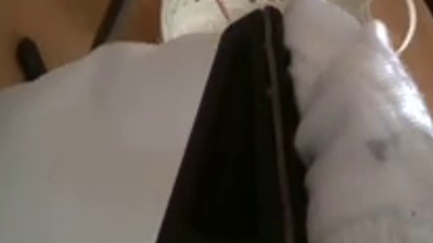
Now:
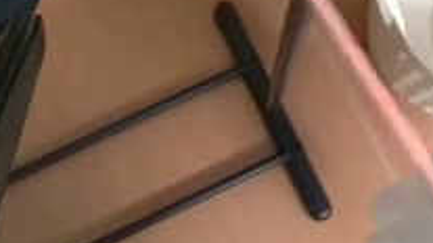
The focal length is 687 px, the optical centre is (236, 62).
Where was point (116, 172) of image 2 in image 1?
out of view
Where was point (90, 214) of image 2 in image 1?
out of view
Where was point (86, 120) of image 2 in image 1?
out of view
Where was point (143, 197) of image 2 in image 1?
out of view
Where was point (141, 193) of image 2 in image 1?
out of view
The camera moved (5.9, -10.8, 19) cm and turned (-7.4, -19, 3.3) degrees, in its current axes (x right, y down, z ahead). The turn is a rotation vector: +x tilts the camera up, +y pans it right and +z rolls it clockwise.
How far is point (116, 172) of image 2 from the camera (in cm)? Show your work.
In image 1: out of view, so can't triangulate
Depth ≈ 120.1 cm
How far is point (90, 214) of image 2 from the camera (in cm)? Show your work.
In image 1: out of view, so can't triangulate
Depth ≈ 118.5 cm
